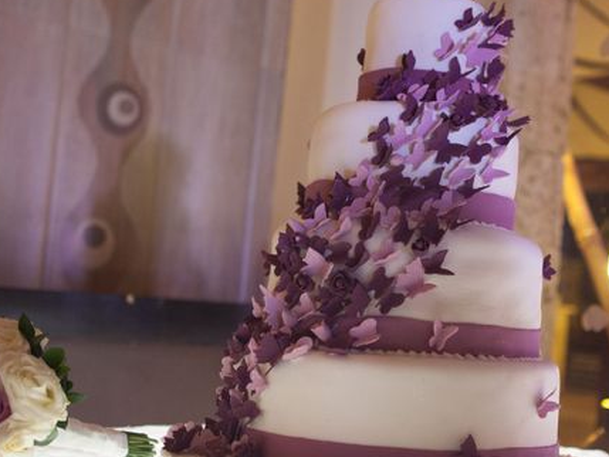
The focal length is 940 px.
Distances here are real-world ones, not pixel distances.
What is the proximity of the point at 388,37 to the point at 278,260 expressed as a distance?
40cm

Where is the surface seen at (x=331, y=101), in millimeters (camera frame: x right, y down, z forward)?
(89, -419, 3082)

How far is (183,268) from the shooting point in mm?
2846

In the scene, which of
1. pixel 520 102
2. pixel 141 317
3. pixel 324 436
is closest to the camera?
pixel 324 436

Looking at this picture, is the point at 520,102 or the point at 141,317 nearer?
the point at 141,317

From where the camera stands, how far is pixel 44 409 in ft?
3.96

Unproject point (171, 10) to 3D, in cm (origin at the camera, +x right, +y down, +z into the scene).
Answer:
(-40, -65, 279)

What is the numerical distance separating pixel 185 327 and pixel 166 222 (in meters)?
0.34

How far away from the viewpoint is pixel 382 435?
1230 millimetres

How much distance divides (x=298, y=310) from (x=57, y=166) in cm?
150

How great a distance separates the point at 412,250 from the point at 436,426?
24 centimetres

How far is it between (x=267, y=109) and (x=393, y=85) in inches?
62.2

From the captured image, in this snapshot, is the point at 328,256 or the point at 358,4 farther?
the point at 358,4

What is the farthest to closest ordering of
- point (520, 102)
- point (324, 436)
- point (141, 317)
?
point (520, 102) > point (141, 317) > point (324, 436)

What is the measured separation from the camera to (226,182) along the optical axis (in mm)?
2897

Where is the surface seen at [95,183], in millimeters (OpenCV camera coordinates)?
(-590, -127, 2682)

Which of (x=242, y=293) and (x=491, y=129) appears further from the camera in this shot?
(x=242, y=293)

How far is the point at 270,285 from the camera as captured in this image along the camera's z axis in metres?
1.47

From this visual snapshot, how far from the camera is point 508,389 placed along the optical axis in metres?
1.29

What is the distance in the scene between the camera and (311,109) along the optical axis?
309 cm

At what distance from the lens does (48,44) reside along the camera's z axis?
8.53 ft

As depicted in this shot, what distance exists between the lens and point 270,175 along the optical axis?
9.74ft

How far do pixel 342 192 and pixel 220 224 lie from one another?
5.14ft
